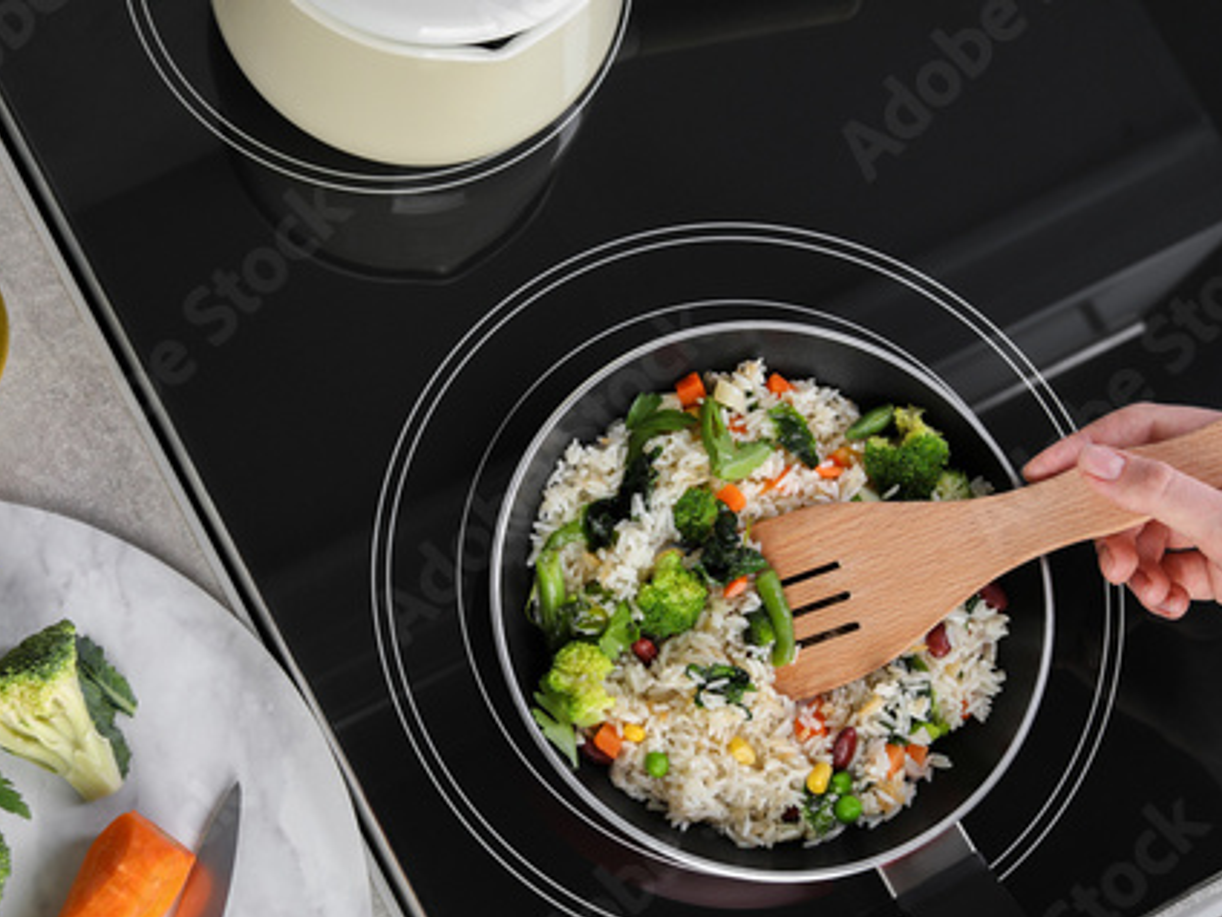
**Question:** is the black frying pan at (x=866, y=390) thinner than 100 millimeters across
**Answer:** No.

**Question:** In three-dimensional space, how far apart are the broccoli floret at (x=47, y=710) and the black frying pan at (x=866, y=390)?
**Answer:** About 377 millimeters.

